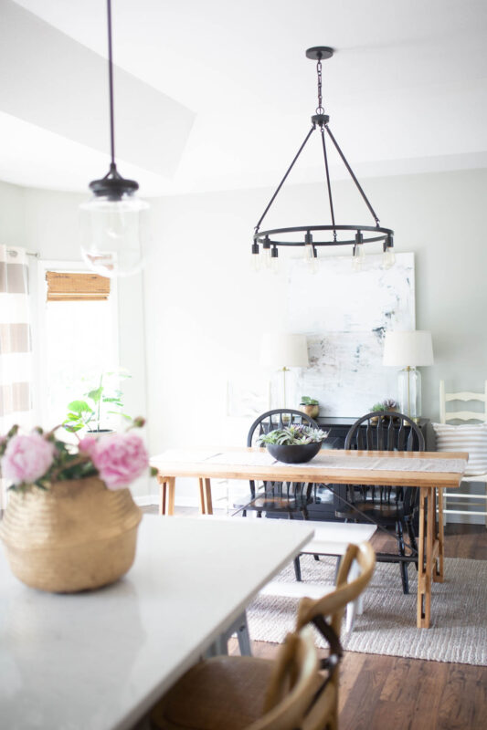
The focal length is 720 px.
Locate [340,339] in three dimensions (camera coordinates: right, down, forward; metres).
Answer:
(0.74, -0.19, 5.52)

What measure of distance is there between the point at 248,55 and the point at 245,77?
13.0 inches

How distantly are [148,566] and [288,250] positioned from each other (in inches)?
164

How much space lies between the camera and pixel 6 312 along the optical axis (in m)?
5.16

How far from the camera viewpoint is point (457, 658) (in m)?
3.05

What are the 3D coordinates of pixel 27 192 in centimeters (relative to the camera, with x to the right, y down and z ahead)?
(-166, -133, 555)

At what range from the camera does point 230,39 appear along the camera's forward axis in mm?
3346

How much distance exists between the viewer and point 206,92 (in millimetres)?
4168

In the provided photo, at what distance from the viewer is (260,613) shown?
3.63 metres

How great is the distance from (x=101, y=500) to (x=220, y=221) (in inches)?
177

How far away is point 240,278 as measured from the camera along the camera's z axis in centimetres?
585

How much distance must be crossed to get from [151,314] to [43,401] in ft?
3.78

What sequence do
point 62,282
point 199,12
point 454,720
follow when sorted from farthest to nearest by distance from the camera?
point 62,282 > point 199,12 > point 454,720

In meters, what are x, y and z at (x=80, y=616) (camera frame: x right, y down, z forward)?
(-0.35, 0.54, 1.55)

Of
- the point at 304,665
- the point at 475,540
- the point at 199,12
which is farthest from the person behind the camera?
the point at 475,540

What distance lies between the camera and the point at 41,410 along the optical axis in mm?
5652

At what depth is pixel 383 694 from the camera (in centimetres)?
276

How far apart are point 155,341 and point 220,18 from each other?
331cm

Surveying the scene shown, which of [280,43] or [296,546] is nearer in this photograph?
[296,546]

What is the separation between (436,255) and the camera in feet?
17.6

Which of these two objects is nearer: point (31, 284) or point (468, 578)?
point (468, 578)

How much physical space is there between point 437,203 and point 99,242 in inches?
160

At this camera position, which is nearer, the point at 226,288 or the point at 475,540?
the point at 475,540
